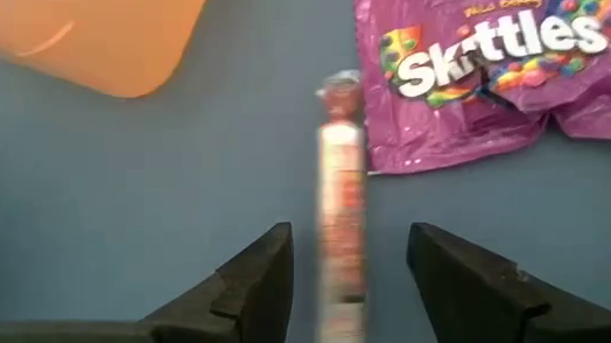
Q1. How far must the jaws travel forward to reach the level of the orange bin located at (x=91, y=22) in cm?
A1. Approx. 1.1 cm

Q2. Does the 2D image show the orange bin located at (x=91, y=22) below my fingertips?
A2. No

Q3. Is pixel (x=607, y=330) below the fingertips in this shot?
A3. Yes

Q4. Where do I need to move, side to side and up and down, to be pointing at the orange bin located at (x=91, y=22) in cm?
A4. Left 6.9 cm, up 6.0 cm

